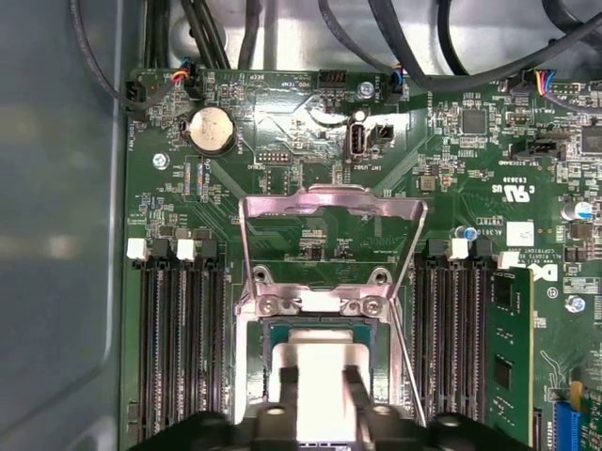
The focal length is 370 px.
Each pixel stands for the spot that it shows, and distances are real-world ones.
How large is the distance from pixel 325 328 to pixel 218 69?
12.9 centimetres

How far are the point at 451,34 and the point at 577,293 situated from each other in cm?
14.2

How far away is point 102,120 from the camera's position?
0.510 feet

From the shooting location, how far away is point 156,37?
187 millimetres

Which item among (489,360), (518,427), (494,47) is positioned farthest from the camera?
(494,47)

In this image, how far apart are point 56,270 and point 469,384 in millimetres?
176

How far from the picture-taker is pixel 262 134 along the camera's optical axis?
17.3cm

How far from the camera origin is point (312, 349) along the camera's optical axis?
16.2 cm

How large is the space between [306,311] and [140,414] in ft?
0.290

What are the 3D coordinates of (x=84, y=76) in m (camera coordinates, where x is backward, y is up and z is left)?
(-0.141, 0.059, 0.082)

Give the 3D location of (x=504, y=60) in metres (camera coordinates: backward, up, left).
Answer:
(-0.189, 0.087, -0.105)

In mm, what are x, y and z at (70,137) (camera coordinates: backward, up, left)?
(-133, 33, 82)

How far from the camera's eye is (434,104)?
176 mm

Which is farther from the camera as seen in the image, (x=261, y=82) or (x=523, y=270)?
(x=261, y=82)

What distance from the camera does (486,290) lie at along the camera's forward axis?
0.548ft

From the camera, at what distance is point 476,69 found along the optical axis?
0.618 feet

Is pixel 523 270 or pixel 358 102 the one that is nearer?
pixel 523 270

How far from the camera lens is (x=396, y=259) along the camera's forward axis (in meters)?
0.173

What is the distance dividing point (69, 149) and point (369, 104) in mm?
127

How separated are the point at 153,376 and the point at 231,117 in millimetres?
122

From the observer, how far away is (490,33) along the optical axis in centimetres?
19.0

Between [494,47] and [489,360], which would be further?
[494,47]

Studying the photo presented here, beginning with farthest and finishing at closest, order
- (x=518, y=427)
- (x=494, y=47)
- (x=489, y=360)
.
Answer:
1. (x=494, y=47)
2. (x=489, y=360)
3. (x=518, y=427)
